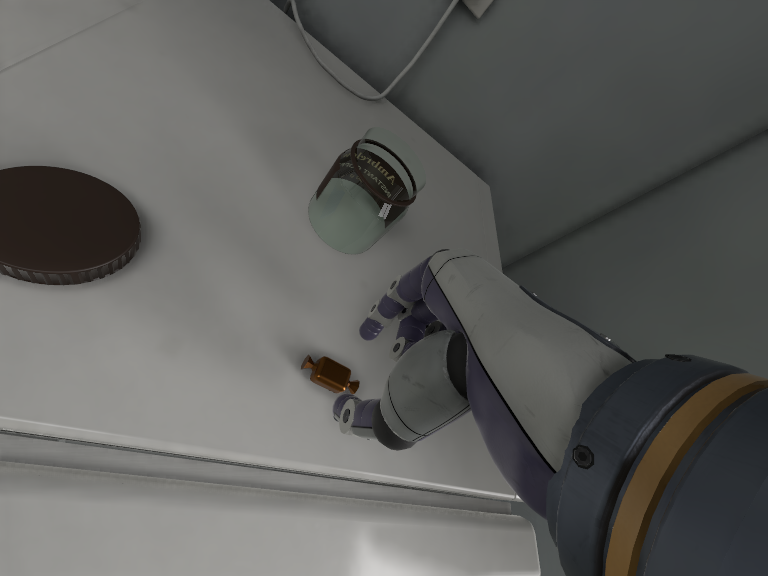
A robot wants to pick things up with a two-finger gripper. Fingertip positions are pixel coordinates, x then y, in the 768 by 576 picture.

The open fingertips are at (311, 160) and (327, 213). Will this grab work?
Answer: Yes

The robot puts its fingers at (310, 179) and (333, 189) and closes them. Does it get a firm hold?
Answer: Yes

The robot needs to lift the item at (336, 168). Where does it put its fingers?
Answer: [[308, 179], [335, 192]]

